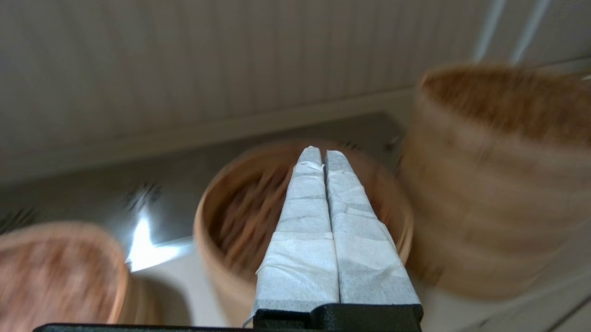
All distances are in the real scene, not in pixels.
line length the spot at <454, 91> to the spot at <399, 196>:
208 millimeters
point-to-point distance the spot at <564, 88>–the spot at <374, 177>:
309 millimeters
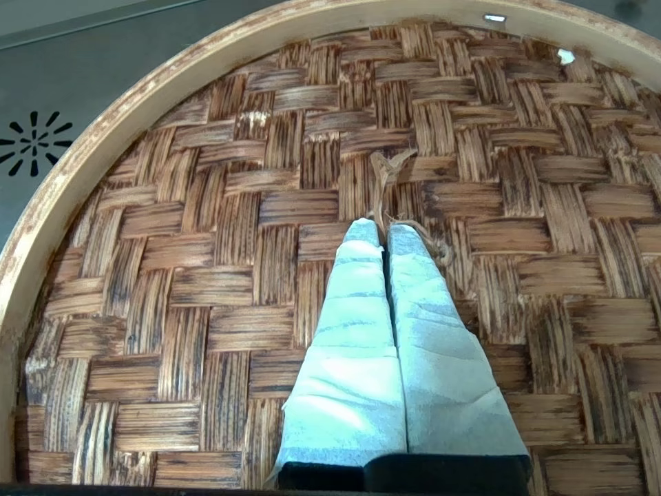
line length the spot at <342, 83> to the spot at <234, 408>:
128 millimeters
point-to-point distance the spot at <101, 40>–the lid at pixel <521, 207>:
538 millimeters
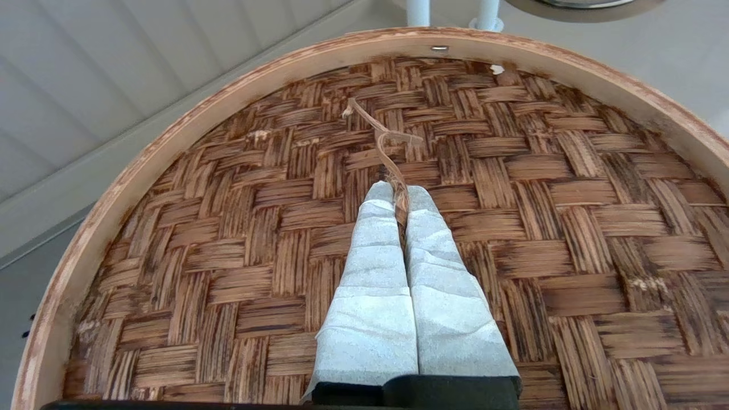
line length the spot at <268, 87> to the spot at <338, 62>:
46 millimeters
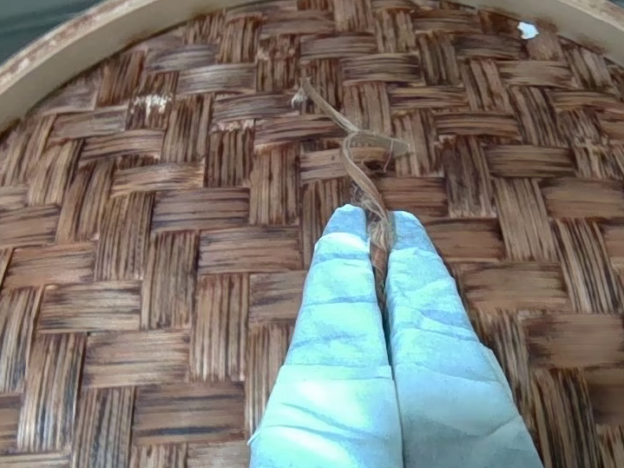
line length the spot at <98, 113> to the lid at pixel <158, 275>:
67 millimeters
